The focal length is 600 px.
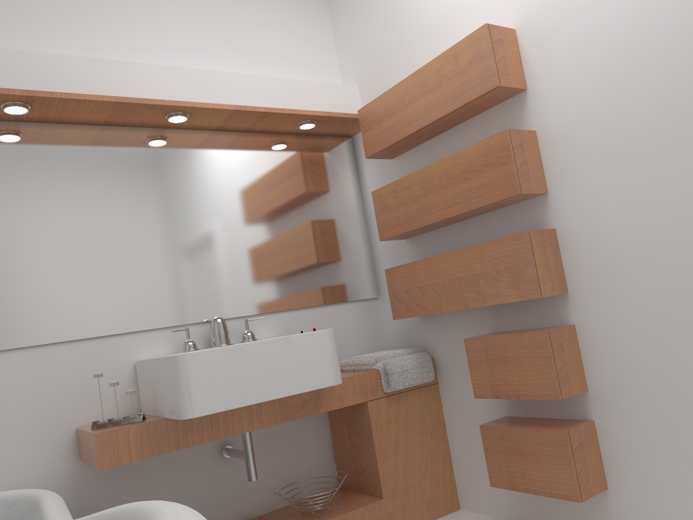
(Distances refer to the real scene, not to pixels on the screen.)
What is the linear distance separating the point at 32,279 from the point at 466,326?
179 centimetres

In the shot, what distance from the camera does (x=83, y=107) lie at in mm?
2340

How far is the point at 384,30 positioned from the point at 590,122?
50.8 inches

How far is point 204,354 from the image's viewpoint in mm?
2066

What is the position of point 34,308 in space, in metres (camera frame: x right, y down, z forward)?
(-1.19, 0.18, 2.29)

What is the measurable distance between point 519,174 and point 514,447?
1027 mm

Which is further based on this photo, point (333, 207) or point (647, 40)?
point (333, 207)

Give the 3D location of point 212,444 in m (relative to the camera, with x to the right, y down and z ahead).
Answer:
(-0.58, 0.79, 2.58)

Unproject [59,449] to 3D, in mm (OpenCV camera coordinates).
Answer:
(-1082, 712, 2260)

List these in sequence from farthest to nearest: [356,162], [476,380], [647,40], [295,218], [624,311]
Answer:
[356,162] > [295,218] > [476,380] > [624,311] > [647,40]

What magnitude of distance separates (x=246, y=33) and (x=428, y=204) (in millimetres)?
1331

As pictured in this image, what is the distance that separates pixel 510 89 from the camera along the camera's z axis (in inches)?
89.6

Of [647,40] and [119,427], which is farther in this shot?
[119,427]

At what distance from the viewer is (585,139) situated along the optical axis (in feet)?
6.94

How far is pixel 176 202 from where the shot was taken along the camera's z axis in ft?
8.77

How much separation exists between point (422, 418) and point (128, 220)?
1.58m

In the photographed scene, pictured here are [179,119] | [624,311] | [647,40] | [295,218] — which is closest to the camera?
[647,40]

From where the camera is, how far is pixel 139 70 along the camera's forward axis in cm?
255

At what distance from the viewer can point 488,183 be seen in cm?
229

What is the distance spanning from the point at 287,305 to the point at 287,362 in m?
0.67

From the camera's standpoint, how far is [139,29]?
2.73 metres

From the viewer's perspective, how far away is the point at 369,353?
117 inches
